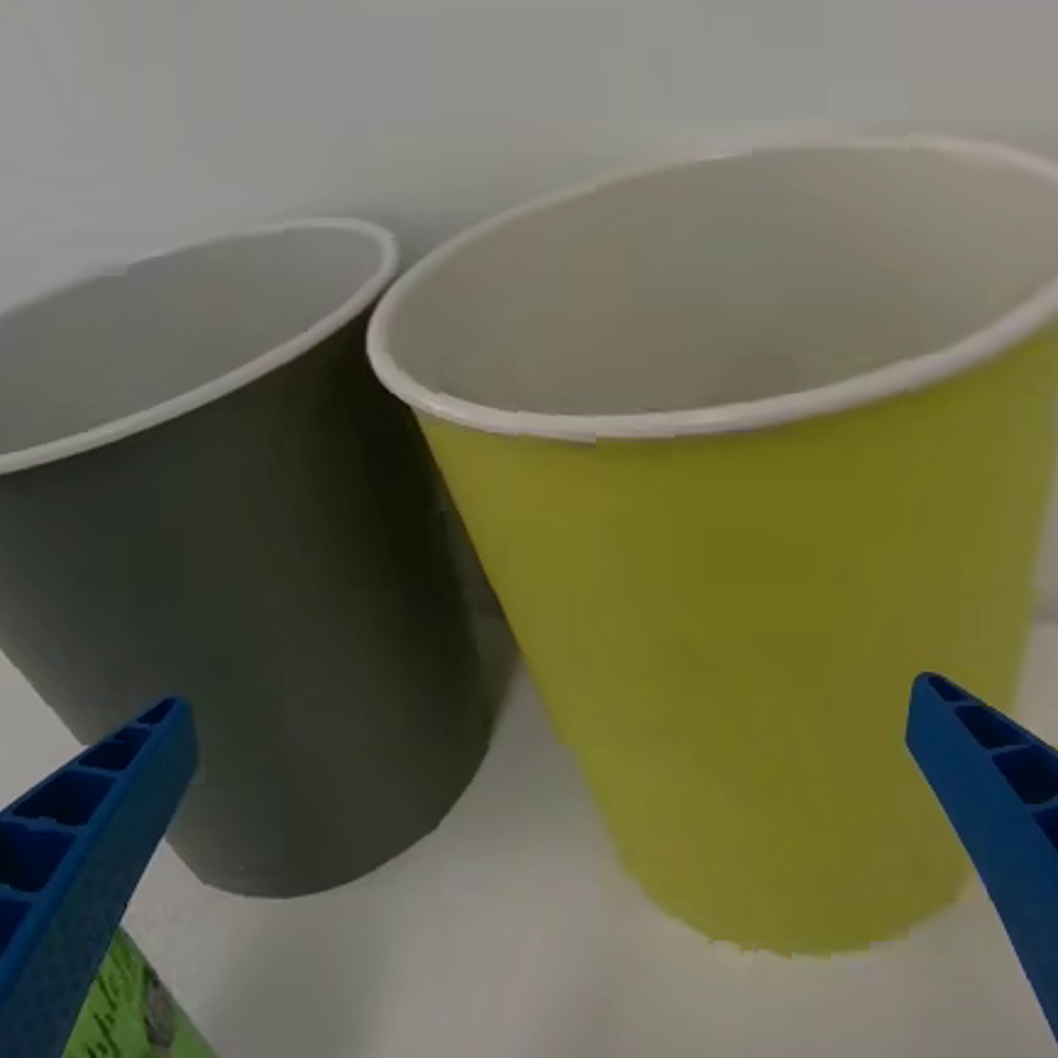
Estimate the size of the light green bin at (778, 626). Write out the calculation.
Actual span: about 27.3 cm
Edges: (626, 867), (763, 150)
Span in the image = sqrt((763 - 626)^2 + (867 - 150)^2) = 730 px
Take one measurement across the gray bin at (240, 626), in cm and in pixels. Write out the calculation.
Actual span: about 28.3 cm
Edges: (137, 264), (316, 891)
Span in the image = sqrt((316 - 137)^2 + (891 - 264)^2) = 652 px
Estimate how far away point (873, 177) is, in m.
0.34
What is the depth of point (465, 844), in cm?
39.9
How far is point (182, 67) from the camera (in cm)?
41.5
